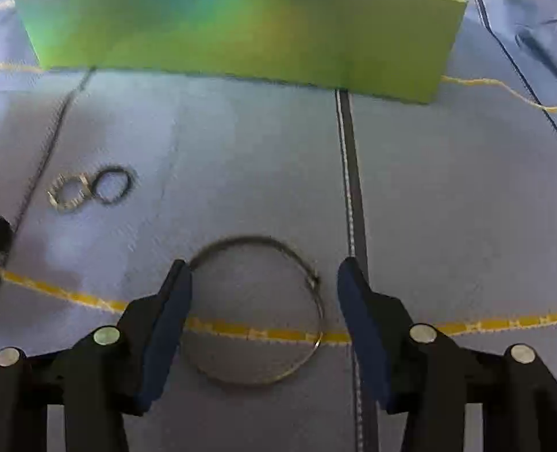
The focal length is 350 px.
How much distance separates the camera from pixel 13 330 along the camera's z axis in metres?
0.119

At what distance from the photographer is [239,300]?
0.443 ft

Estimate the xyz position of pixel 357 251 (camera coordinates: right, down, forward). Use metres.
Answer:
(0.033, 0.011, 0.147)

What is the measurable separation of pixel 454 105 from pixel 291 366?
0.179m

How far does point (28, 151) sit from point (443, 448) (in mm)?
224

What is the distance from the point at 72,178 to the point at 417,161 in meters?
0.179

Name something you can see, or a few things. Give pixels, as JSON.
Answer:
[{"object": "thin silver bangle", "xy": [254, 309]}]

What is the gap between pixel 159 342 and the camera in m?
0.081

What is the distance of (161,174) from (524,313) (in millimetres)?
181

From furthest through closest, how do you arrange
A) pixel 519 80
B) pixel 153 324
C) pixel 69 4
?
1. pixel 519 80
2. pixel 69 4
3. pixel 153 324

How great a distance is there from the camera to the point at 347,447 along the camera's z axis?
0.346ft

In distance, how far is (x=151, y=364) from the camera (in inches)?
2.84

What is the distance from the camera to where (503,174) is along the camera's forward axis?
16.7cm

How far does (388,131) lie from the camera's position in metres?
0.181

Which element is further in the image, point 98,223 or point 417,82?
point 417,82

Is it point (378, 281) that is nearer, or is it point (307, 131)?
point (378, 281)

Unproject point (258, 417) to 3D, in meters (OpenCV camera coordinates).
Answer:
(-0.006, 0.068, 0.112)

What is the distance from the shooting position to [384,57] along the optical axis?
16.8cm
